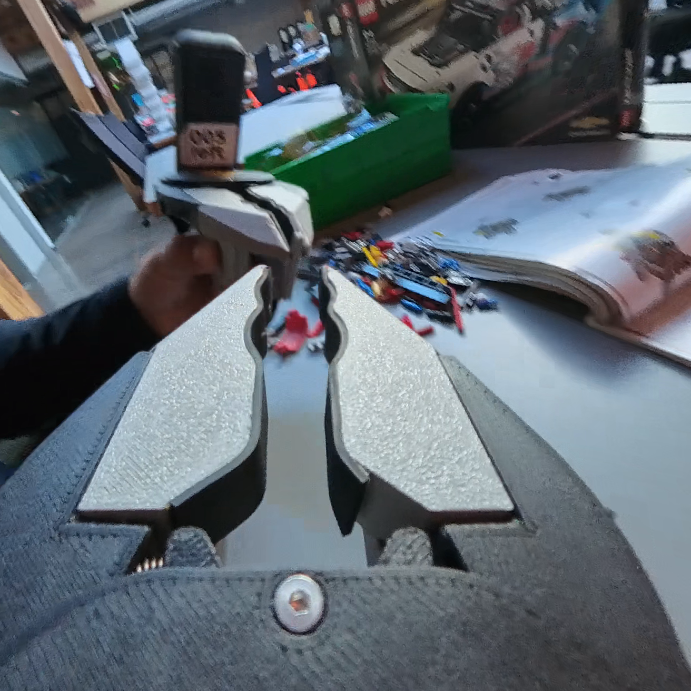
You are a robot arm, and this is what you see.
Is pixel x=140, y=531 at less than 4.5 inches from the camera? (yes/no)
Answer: yes
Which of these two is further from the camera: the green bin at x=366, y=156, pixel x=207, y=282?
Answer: Comparing the green bin at x=366, y=156 with pixel x=207, y=282, the object at greater depth is the green bin at x=366, y=156.
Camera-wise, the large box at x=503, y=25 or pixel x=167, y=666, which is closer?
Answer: Between the large box at x=503, y=25 and pixel x=167, y=666, the lens is nearest to pixel x=167, y=666.
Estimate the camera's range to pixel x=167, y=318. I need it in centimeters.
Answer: Pixel x=167, y=318 is at a depth of 31.4 centimeters.
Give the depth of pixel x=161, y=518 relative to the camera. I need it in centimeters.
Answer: Pixel x=161, y=518 appears at a camera distance of 6.2 centimeters.
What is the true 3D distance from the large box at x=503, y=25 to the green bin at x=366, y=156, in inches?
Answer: Measured in 3D, the distance from the large box at x=503, y=25 to the green bin at x=366, y=156 is 9.2 inches.
